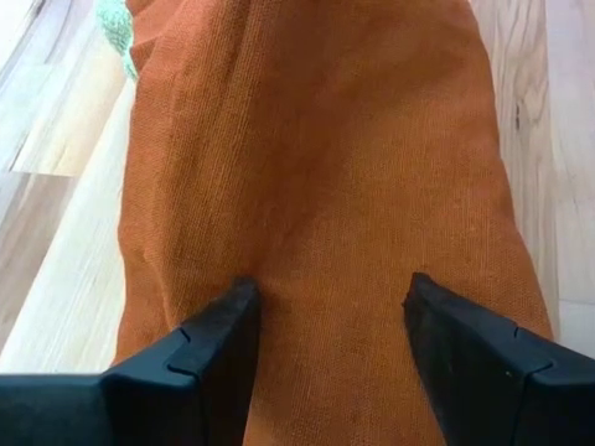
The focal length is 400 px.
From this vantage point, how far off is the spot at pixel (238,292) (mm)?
93 millimetres.
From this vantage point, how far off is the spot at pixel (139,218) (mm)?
112 millimetres.
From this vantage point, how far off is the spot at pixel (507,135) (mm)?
138 millimetres.
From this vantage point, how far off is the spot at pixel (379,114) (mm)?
129 millimetres.
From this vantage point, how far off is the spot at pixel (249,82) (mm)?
103 millimetres.
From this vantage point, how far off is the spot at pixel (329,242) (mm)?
117 millimetres.
